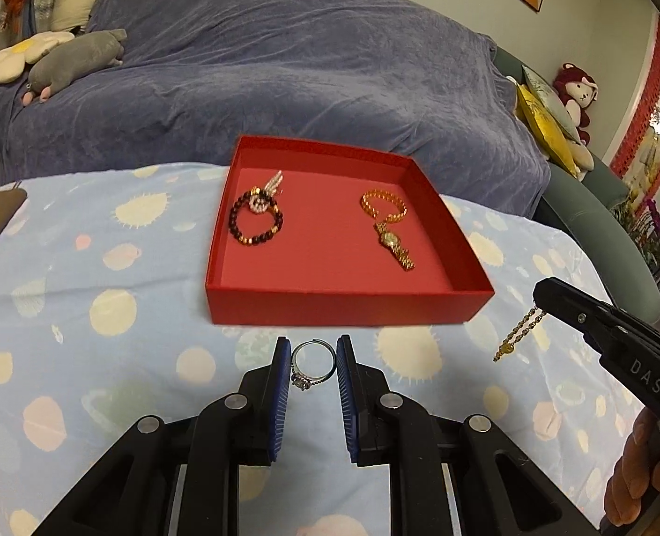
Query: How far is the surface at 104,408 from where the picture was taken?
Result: 138 millimetres
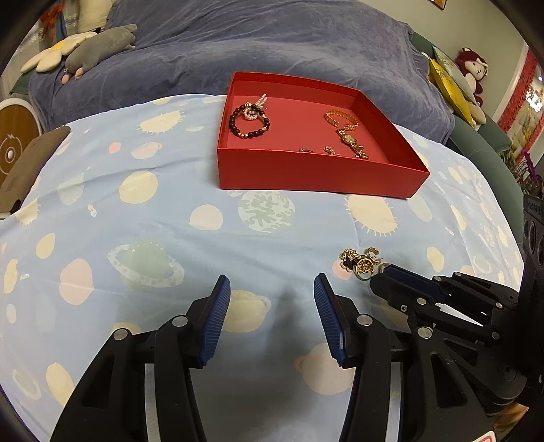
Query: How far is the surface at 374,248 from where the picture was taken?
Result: 192 millimetres
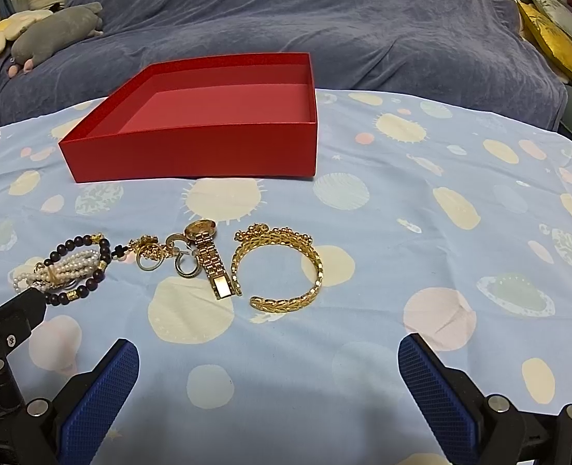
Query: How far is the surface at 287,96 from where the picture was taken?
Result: 395 millimetres
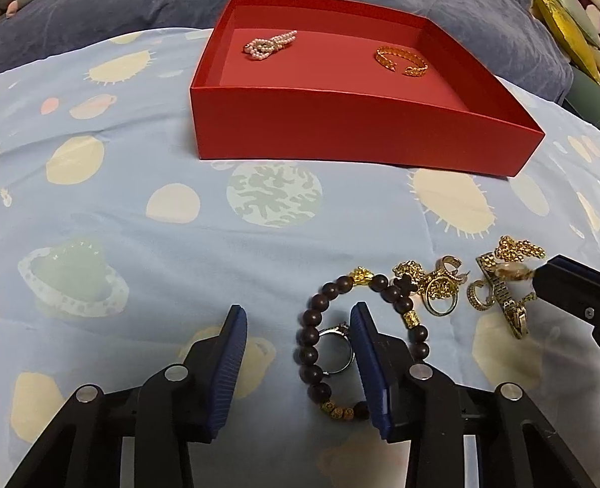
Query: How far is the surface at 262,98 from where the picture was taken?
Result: 144 millimetres
